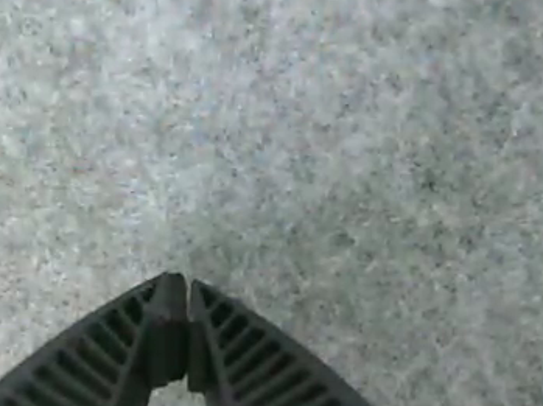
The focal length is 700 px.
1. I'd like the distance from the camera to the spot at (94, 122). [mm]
roughly 139 millimetres
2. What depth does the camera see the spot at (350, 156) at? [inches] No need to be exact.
roughly 5 inches
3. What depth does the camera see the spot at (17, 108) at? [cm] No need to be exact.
roughly 14 centimetres
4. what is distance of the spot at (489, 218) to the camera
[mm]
roughly 139 millimetres
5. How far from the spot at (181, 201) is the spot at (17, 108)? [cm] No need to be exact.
roughly 4 centimetres
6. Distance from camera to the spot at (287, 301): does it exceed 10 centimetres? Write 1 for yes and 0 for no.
1
